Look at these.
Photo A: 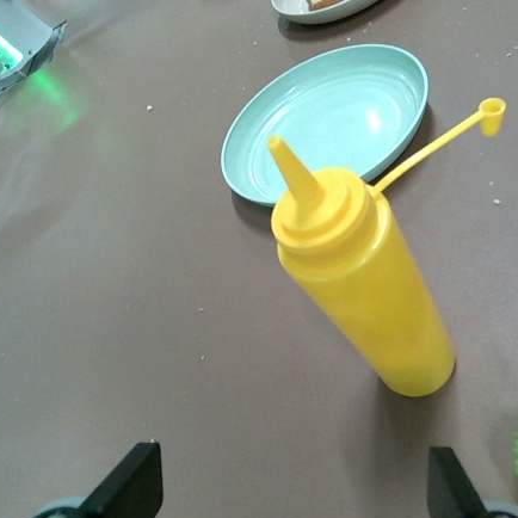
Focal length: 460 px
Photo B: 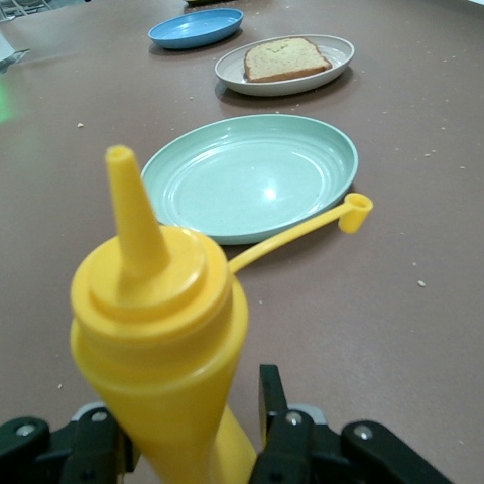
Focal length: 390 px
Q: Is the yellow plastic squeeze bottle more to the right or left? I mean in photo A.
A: right
